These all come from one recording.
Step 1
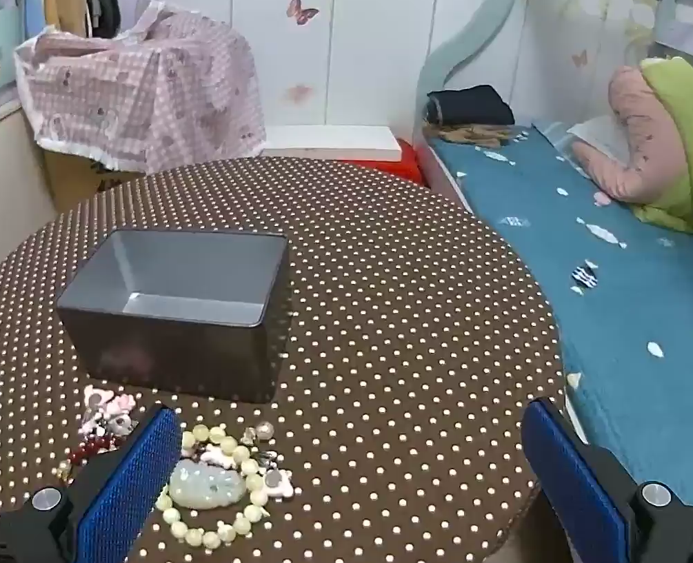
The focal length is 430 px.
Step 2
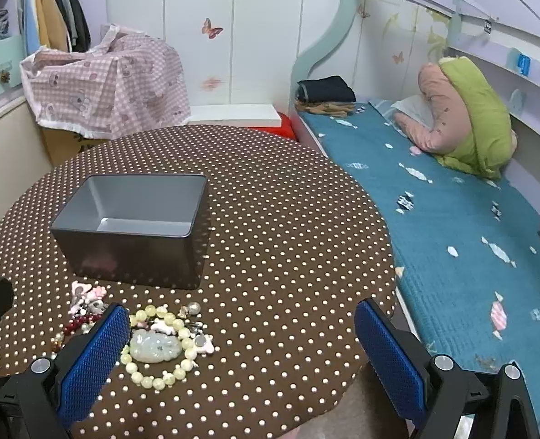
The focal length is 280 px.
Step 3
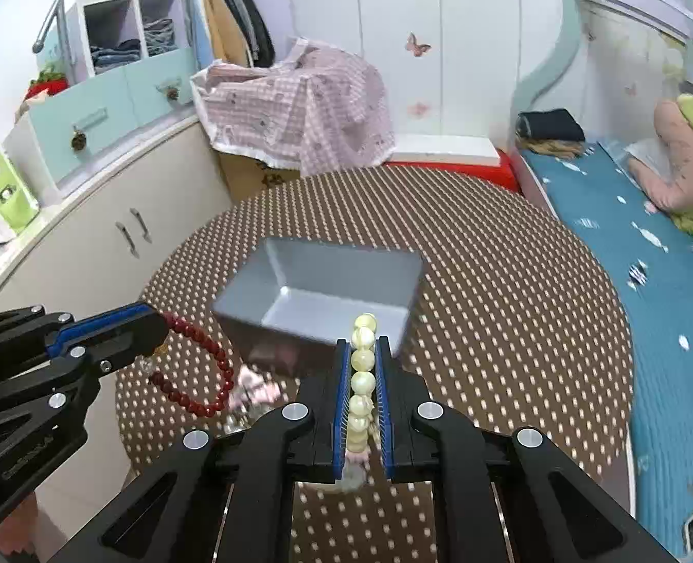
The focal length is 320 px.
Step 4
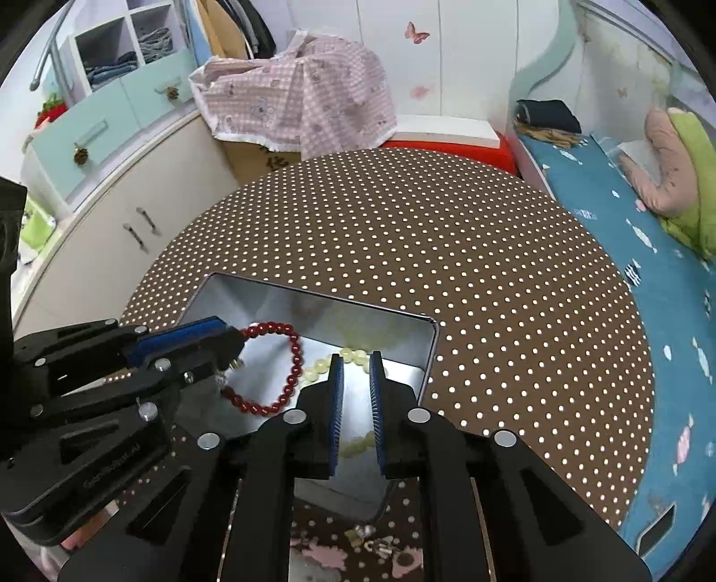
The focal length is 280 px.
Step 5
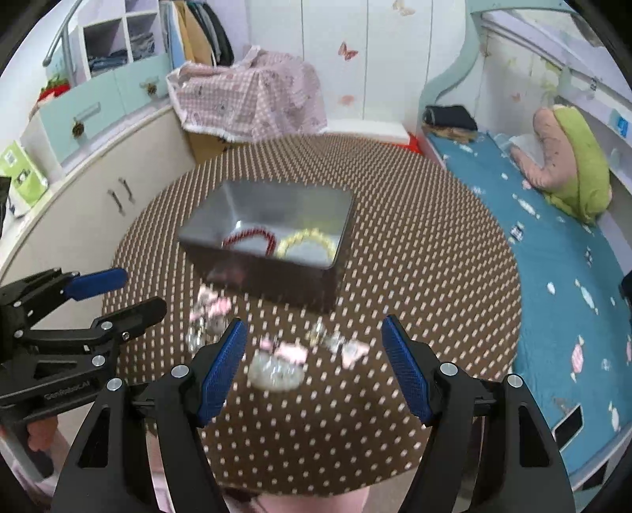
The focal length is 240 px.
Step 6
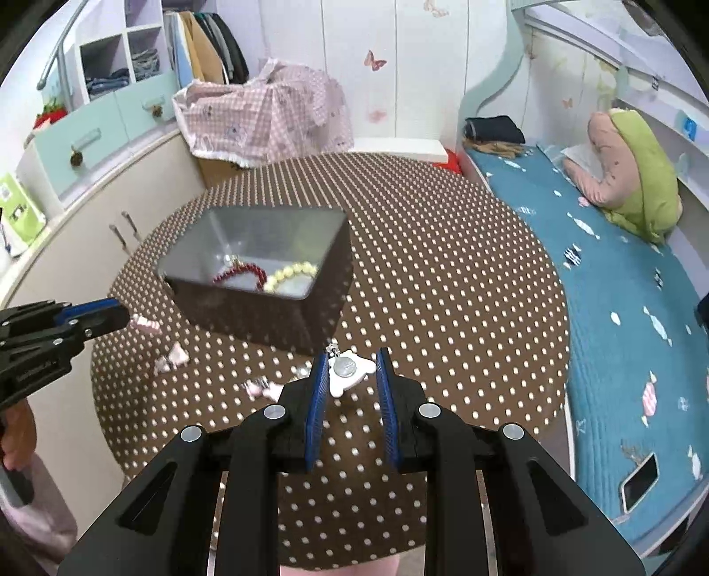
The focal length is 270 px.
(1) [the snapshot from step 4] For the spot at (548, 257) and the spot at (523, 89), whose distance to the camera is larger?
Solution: I'd go with the spot at (523, 89).
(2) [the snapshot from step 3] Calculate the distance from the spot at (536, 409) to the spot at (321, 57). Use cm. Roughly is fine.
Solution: I'd say 155 cm.
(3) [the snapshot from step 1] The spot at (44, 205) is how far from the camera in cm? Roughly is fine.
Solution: Estimated at 103 cm.
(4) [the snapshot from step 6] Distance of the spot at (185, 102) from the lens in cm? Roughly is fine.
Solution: Maybe 77 cm.
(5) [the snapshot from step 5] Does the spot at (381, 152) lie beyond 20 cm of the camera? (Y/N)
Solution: Y.
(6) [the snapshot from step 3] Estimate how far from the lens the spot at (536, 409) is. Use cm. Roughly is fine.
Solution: About 20 cm.
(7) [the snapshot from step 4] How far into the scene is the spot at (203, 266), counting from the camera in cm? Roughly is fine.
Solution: 28 cm from the camera.
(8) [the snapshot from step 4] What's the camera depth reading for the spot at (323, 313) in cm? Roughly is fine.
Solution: The spot at (323, 313) sits about 16 cm away.
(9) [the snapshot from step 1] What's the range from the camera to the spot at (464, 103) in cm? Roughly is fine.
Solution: It's about 148 cm away.
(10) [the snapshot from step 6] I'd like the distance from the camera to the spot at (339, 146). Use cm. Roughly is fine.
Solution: 127 cm.
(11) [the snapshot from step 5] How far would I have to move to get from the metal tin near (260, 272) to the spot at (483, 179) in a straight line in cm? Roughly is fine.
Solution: I get 115 cm.
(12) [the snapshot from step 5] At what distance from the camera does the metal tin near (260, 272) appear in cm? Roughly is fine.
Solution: 19 cm, roughly.
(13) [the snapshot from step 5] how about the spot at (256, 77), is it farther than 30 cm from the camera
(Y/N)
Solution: Y.
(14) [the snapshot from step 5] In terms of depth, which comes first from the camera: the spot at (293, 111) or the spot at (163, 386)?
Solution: I'd say the spot at (163, 386).
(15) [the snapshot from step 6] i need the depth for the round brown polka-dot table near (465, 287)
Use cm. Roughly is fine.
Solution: 23 cm.
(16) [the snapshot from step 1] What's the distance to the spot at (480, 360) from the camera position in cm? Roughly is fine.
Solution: Approximately 30 cm.
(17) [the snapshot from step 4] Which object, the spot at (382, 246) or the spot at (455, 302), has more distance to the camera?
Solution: The spot at (382, 246) is further.
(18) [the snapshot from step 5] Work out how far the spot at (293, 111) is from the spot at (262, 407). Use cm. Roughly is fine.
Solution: Best guess: 123 cm.
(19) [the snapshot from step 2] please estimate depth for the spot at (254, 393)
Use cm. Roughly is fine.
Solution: Somewhere near 18 cm.
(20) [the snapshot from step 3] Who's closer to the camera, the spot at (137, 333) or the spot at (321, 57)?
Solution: The spot at (137, 333), it seems.
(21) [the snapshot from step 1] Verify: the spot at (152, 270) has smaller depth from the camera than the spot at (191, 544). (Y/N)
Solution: N.
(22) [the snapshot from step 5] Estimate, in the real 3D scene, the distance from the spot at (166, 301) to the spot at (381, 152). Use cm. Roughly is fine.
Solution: The distance is about 42 cm.
